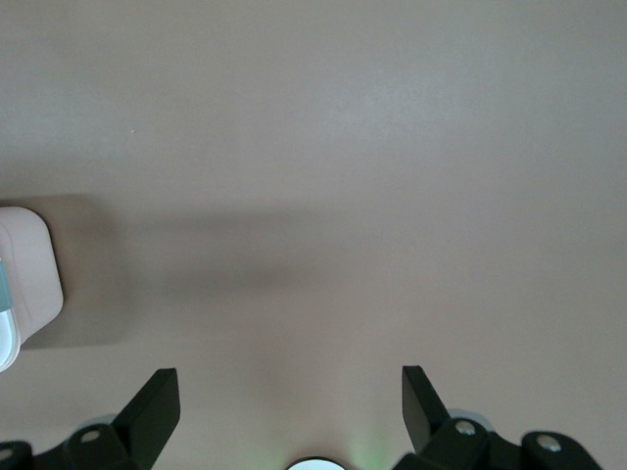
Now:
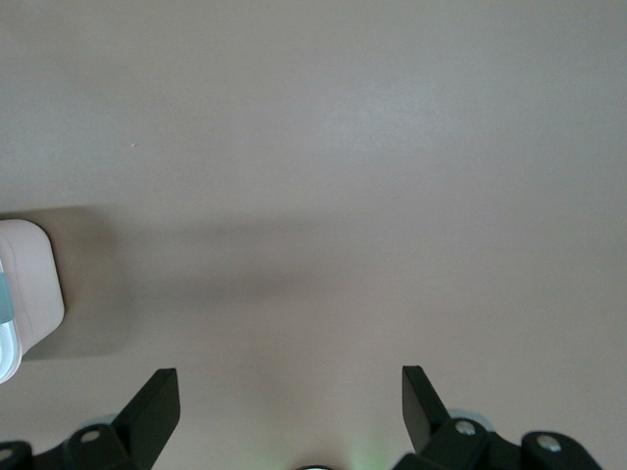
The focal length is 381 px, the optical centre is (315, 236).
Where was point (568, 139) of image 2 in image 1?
[579, 130]
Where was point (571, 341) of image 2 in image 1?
[575, 335]
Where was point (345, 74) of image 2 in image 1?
[351, 60]
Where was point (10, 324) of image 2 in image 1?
[8, 313]
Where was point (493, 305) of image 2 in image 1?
[497, 299]
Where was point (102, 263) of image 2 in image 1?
[101, 252]
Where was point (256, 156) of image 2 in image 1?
[259, 144]
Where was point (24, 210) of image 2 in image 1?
[22, 196]
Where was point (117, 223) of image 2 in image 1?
[116, 212]
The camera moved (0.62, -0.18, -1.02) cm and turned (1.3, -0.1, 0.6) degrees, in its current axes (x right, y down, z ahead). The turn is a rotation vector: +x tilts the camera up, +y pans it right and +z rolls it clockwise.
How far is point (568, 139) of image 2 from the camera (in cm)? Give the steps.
Match in image 1: (579, 130)
Lens distortion: small
With the camera's turn undone = (579, 130) rotated by (-1.3, 0.1, -0.6) degrees = (577, 136)
Parallax in x = 577 − 568 = 9 px, too small to triangulate
Depth ≈ 56.3 cm
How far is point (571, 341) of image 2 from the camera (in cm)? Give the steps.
Match in image 1: (575, 335)
Lens distortion: small
With the camera's turn undone = (575, 335) rotated by (-1.3, 0.1, -0.6) degrees = (579, 342)
Parallax in x = 579 − 571 = 8 px, too small to triangulate
Depth ≈ 62.6 cm
